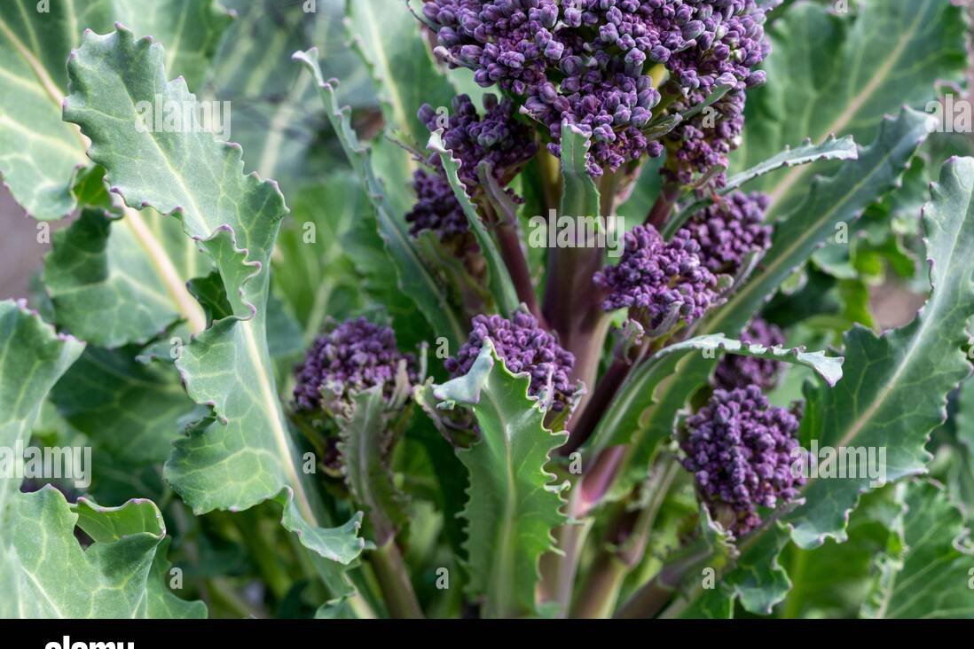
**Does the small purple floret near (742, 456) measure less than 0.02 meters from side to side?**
no

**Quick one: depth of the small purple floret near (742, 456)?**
approximately 0.449 meters

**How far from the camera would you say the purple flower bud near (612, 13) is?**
approximately 0.406 meters

